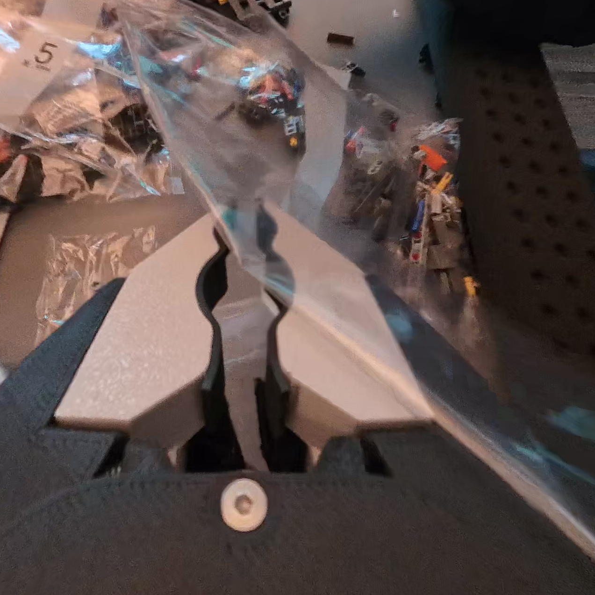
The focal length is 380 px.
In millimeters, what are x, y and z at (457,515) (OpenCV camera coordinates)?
(19, 27, 56)

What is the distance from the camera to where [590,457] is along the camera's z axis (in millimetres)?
234

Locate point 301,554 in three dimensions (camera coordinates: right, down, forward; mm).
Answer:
(0, 30, 50)

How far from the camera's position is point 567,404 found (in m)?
0.24

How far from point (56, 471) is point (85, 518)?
12mm

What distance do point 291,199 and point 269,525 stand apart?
123 millimetres

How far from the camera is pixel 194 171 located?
0.09 meters

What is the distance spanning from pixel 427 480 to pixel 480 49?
0.37 meters

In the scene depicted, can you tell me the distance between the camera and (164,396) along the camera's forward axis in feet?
0.22

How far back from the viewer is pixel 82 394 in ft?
0.21

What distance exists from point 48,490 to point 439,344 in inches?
2.86

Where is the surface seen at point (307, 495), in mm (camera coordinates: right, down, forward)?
(0, 25, 55)

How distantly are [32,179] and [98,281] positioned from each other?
0.290 feet

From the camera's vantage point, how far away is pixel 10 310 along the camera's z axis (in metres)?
0.23

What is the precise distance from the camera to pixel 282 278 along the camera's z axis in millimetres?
97

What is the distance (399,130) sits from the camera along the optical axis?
302 millimetres

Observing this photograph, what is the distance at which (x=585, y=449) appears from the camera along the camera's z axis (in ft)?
0.77
